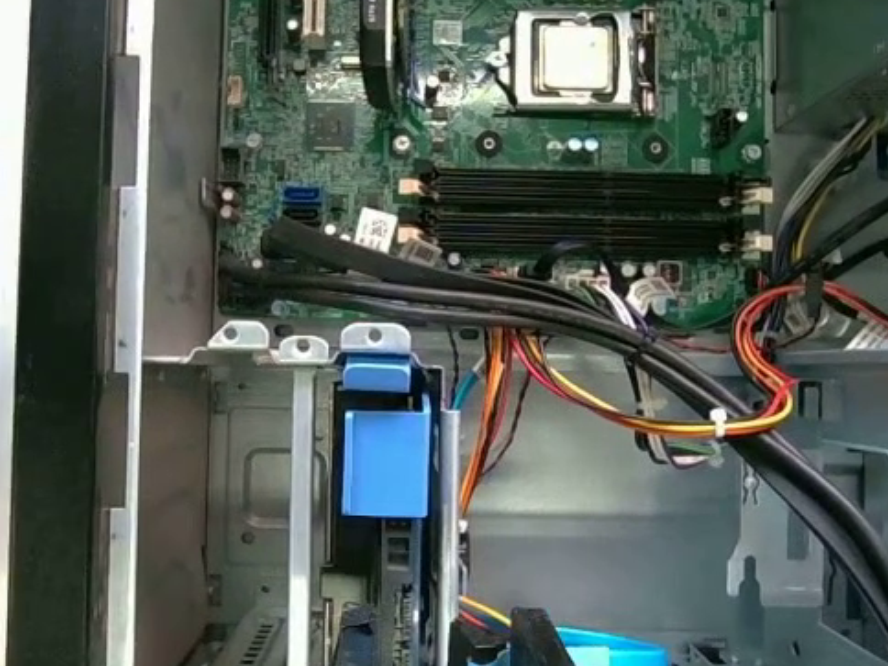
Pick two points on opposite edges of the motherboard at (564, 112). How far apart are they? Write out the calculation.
Real size ≈ 24.8 cm
Opposite edges: (222, 112), (764, 112)
Apparent size = 764 - 222 = 542 px
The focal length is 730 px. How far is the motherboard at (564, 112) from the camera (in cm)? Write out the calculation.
Depth = focal length × real size / apparent size = 730 × 24.8 / 542 = 33.4 cm
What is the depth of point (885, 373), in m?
0.246
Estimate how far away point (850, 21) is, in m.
0.282
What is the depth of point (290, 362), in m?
0.182
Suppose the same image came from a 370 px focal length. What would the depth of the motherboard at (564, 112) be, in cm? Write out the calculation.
Depth = focal length × real size / apparent size = 370 × 24.8 / 542 = 16.9 cm
